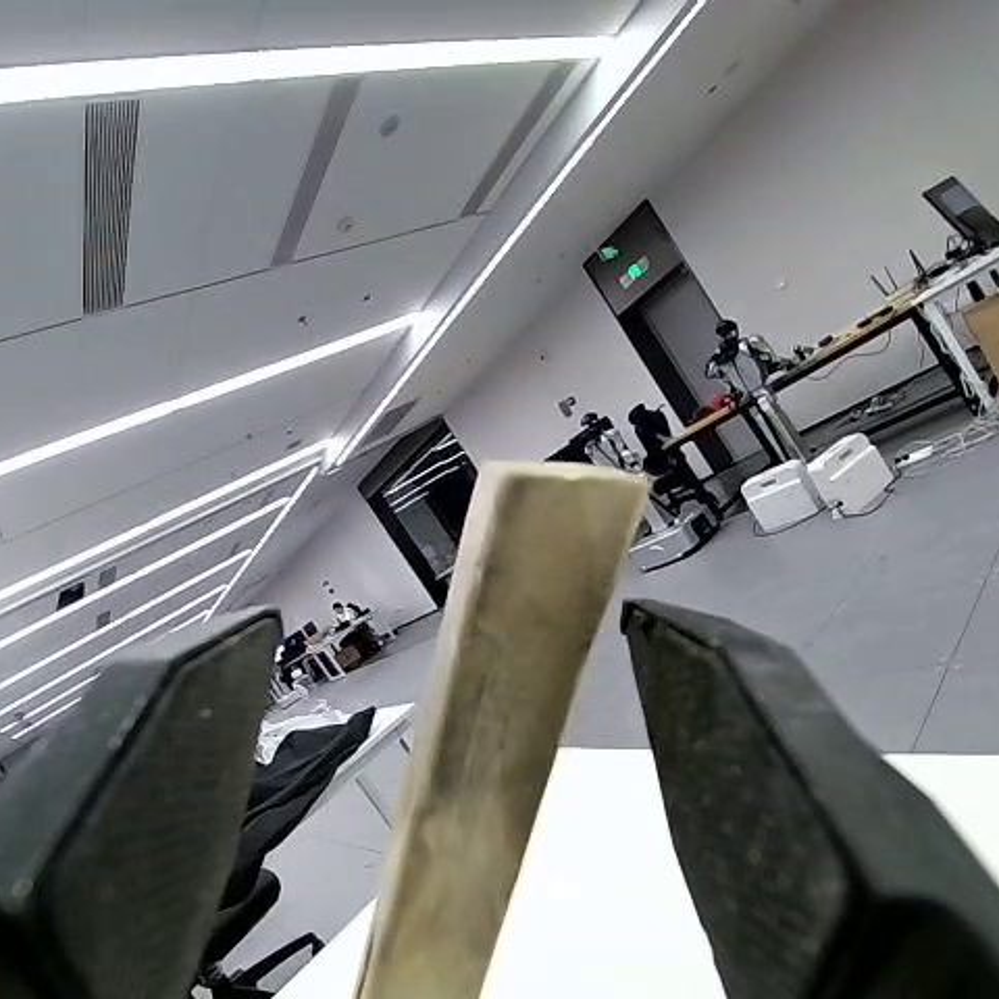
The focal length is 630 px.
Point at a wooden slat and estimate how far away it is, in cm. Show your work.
Position in the image: (548, 531)
Opposite edges: (423, 716), (555, 754)
Size in pixels = √((555 − 423)² + (754 − 716)²) = 137 px
Real size ≈ 2.1 cm
Distance = focal length × real size ÷ size in pixels = 630 × 2.1 ÷ 137 = 9.7 cm
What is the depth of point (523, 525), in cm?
9.1
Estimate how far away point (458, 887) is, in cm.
10.1
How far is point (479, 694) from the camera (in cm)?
9.4
